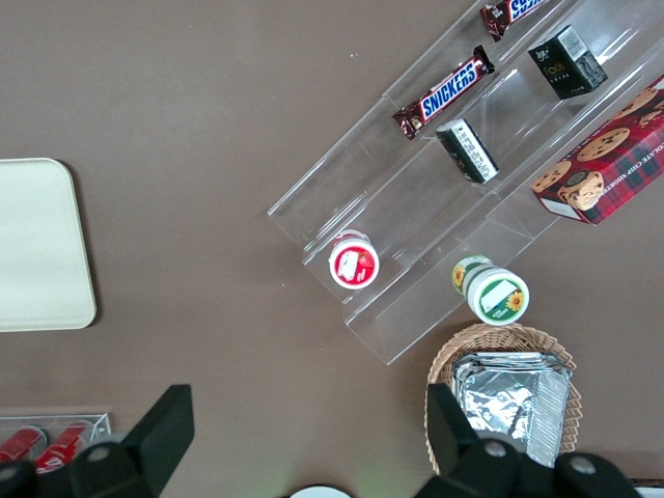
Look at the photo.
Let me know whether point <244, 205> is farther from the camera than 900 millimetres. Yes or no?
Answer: no
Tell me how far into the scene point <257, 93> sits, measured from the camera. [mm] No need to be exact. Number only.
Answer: 558
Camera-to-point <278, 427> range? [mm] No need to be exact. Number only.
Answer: 680
